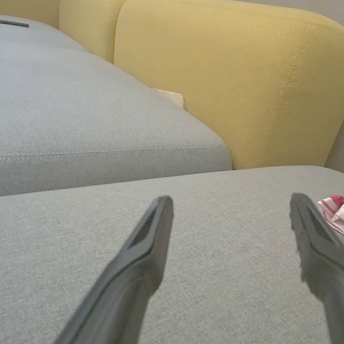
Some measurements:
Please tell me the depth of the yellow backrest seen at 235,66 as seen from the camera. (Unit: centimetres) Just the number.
78.5
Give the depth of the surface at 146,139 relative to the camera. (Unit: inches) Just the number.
25.7
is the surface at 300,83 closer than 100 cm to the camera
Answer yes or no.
Yes
